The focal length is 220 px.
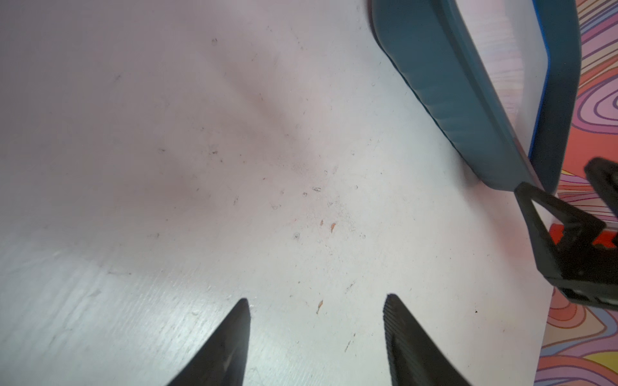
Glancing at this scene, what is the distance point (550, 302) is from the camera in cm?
63.0

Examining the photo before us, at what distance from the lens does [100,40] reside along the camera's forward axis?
0.105m

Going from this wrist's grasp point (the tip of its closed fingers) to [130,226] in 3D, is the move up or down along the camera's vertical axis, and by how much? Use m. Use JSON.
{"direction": "up", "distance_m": 0.033}

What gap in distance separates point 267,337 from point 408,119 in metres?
0.230

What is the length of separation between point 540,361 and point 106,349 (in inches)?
37.51

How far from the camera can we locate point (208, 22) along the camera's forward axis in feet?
0.420

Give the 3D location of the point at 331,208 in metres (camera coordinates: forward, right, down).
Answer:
(0.182, 0.019, 0.014)

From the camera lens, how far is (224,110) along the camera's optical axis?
0.135 metres

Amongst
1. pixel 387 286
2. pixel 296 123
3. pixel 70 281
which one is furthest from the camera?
pixel 387 286

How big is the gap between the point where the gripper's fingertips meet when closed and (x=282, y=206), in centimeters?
7.7

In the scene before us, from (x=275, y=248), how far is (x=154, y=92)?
0.115m

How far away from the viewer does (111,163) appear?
10.9cm

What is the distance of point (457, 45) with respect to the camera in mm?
152

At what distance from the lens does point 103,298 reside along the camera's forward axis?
0.362ft

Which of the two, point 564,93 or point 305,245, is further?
point 564,93

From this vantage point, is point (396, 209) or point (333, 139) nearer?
point (333, 139)

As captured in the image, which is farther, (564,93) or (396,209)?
(564,93)

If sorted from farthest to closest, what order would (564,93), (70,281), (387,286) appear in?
(564,93) → (387,286) → (70,281)

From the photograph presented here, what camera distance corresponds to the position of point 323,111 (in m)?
0.173

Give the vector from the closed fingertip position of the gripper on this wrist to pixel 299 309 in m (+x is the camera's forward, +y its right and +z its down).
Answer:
(0.076, -0.008, 0.038)

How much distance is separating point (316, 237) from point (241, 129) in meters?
0.095

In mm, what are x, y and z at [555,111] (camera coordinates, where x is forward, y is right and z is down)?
(330, 378, -113)

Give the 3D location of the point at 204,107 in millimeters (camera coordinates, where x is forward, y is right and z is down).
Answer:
(129, -63, -47)

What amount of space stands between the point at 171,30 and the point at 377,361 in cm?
30.8

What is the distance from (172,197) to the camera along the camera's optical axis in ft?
0.404

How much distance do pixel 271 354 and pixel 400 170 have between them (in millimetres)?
194

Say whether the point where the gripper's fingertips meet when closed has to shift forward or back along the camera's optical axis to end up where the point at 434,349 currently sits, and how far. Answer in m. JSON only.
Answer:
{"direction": "back", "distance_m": 0.029}
